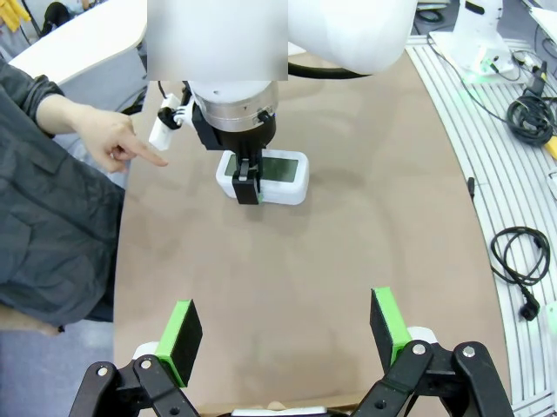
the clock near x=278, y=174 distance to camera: 46 cm
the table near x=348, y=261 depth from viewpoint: 44 cm
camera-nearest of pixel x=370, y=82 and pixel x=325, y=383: pixel x=325, y=383
